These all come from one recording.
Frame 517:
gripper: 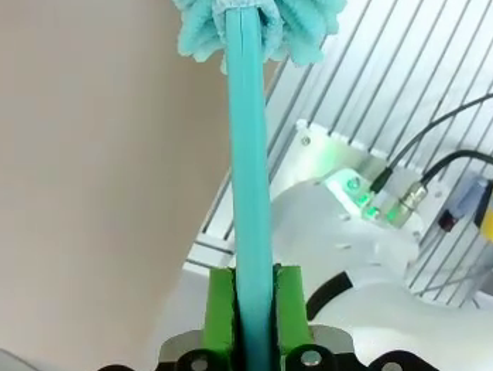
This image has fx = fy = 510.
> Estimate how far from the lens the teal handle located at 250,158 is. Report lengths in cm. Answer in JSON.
{"estimate_cm": 13.5}
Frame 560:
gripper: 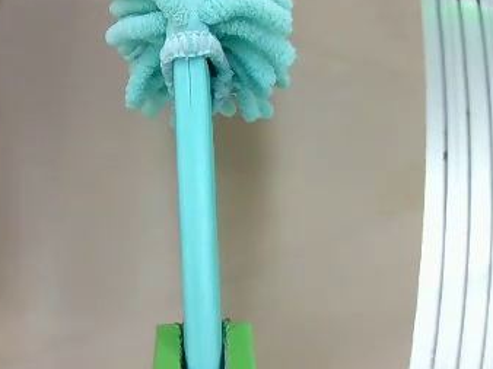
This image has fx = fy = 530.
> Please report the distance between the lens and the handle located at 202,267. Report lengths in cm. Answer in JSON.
{"estimate_cm": 13.2}
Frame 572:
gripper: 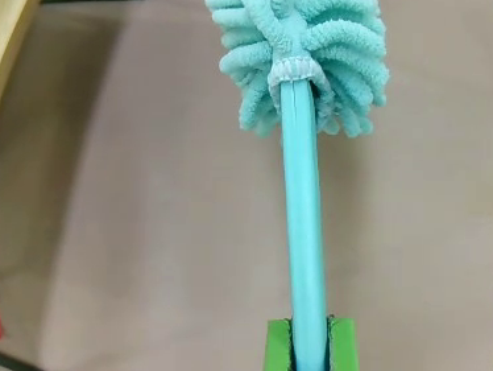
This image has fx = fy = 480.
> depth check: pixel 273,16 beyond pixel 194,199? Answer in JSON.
{"estimate": false}
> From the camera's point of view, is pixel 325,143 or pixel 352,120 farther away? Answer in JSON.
{"estimate": "pixel 325,143"}
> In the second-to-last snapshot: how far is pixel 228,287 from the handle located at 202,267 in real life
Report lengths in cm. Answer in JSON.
{"estimate_cm": 26.3}
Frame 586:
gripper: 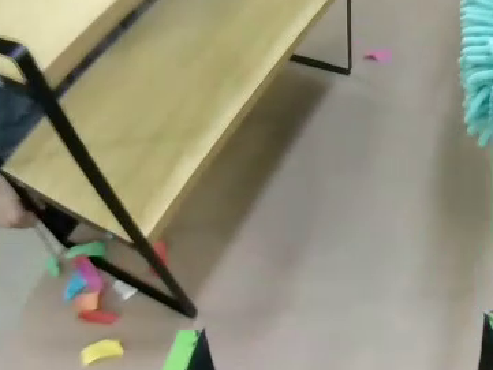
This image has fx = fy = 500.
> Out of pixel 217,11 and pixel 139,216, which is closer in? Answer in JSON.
{"estimate": "pixel 139,216"}
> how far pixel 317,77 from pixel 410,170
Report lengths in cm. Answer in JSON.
{"estimate_cm": 20.5}
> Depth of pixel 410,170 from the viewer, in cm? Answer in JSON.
{"estimate_cm": 57.8}
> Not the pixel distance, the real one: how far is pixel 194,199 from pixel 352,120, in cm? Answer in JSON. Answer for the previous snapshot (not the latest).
{"estimate_cm": 27.2}
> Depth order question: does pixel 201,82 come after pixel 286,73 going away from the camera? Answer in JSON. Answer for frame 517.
{"estimate": false}
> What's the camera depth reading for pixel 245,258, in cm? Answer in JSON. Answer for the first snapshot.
{"estimate_cm": 13.3}
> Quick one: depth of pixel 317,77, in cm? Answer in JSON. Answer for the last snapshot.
{"estimate_cm": 69.5}
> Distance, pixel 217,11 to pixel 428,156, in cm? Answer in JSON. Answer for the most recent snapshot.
{"estimate_cm": 31.0}
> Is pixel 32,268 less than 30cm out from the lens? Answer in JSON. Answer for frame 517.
{"estimate": false}
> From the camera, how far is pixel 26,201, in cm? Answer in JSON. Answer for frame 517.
{"estimate_cm": 43.8}
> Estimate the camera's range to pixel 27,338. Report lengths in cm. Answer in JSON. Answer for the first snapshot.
{"estimate_cm": 50.7}
